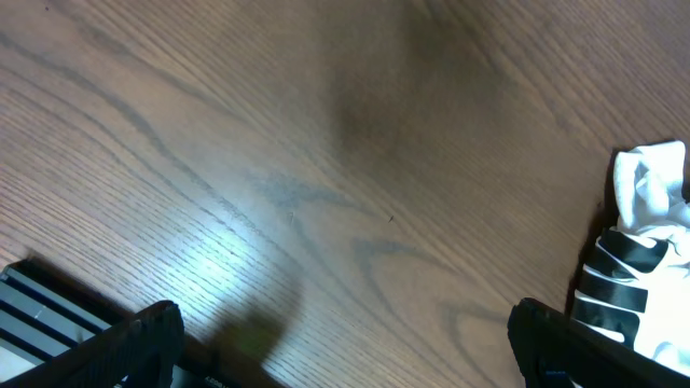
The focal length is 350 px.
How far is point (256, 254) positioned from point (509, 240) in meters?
0.252

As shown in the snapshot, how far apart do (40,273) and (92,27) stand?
21.8cm

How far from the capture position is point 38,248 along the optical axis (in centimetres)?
30.4

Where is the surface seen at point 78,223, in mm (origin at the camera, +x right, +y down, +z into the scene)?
(-238, 25, 306)

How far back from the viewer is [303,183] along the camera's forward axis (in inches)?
12.85

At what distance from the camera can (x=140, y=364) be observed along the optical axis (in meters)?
0.078

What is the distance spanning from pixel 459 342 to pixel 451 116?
0.228m

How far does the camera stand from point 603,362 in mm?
63

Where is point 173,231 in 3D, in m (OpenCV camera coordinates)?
(-0.158, 0.033, 0.316)

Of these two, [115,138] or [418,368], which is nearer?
[115,138]

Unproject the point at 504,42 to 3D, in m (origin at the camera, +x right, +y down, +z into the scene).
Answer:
(0.153, -0.149, 0.339)

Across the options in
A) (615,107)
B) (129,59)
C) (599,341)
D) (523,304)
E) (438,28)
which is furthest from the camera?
(615,107)

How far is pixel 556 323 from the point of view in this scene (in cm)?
7.7

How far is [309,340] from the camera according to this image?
1.112 feet

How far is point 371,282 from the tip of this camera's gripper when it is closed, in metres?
0.253

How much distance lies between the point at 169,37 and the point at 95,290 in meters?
0.235

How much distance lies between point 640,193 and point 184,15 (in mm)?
475

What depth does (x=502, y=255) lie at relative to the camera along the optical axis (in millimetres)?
356

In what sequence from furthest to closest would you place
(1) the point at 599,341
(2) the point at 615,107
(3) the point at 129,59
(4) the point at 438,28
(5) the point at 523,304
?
(2) the point at 615,107
(4) the point at 438,28
(3) the point at 129,59
(5) the point at 523,304
(1) the point at 599,341

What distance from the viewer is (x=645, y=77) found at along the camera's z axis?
14.16 inches

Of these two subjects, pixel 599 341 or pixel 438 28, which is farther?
pixel 438 28

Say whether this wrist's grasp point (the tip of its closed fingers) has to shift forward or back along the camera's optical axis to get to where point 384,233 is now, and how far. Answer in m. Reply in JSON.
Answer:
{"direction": "forward", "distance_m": 0.244}

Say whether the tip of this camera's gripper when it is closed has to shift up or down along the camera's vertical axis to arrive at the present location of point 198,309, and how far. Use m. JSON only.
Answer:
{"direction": "down", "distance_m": 0.073}

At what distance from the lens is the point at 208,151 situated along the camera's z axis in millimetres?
314

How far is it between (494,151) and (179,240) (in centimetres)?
31.2

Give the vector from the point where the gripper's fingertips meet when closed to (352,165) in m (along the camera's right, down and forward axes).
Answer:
(0.005, -0.062, 0.235)

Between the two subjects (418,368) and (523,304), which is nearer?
(523,304)
